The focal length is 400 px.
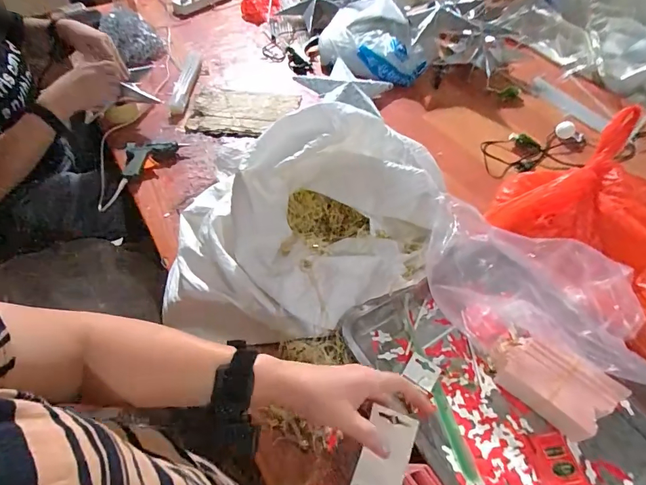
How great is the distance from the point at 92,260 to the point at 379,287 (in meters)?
0.761

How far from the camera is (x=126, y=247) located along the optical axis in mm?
991

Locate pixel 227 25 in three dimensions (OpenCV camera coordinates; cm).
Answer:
(-32.4, -73.4, 130.2)

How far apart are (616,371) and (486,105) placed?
0.689 m

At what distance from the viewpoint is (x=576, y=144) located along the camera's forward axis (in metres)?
0.927

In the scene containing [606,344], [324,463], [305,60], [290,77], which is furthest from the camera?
[305,60]

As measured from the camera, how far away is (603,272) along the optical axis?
60.4cm

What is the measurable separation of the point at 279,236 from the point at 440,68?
0.735 metres

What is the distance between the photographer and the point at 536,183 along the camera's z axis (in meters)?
0.694

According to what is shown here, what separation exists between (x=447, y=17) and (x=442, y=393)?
2.961ft

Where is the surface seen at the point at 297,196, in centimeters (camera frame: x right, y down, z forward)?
(-4.7, -8.5, 72.1)

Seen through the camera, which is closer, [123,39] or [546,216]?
[546,216]

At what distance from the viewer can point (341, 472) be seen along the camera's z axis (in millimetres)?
520

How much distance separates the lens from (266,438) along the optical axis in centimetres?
53.7

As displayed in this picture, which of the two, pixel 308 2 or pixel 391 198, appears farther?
pixel 308 2

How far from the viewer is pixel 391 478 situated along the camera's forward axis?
391 mm

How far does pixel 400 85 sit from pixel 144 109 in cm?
65.0

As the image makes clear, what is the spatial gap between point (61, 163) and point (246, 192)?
73.2cm

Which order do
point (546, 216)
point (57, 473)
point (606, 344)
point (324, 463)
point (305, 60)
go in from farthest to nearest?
point (305, 60), point (546, 216), point (606, 344), point (324, 463), point (57, 473)

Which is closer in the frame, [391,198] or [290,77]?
[391,198]

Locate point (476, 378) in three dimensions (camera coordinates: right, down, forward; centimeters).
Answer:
(22.3, 19.8, 60.1)

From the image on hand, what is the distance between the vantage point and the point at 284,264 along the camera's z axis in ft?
1.944

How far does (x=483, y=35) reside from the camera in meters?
1.040
